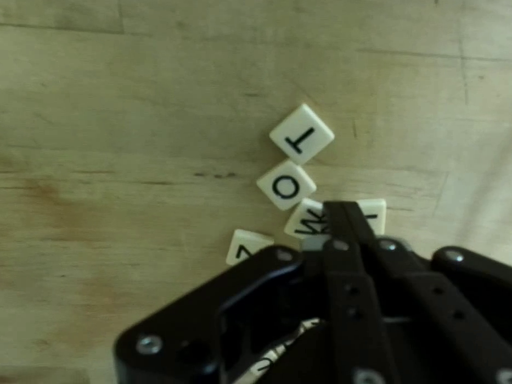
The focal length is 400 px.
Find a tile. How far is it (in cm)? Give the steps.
Location: (303, 134)
Edges: (284, 151), (320, 119)
Apparent size = √((320 − 284)² + (151 − 119)²) = 48 px
Physical size ≈ 1.9 cm
Depth = focal length × physical size ÷ apparent size = 400 × 1.9 ÷ 48 = 15.8 cm
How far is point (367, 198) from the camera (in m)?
0.175
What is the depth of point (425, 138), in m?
0.161
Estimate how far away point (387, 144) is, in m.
0.162
